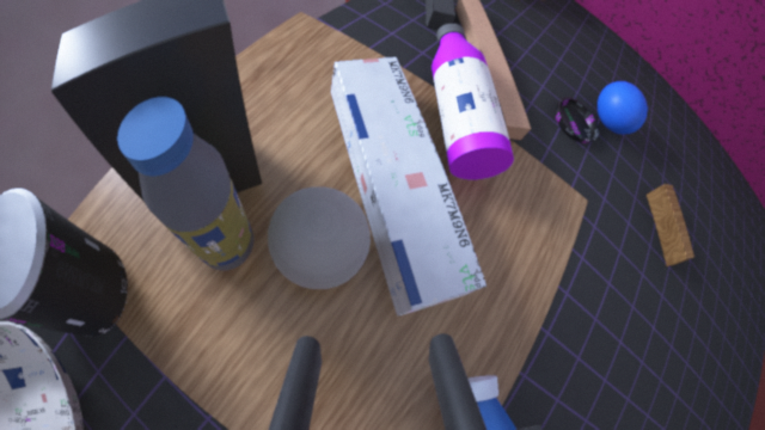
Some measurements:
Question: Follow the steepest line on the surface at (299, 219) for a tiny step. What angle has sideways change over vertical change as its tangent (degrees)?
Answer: 68

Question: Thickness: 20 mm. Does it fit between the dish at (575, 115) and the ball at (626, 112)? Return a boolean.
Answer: false

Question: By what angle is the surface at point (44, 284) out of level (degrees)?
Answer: 90

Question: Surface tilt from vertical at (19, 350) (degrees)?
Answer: 47

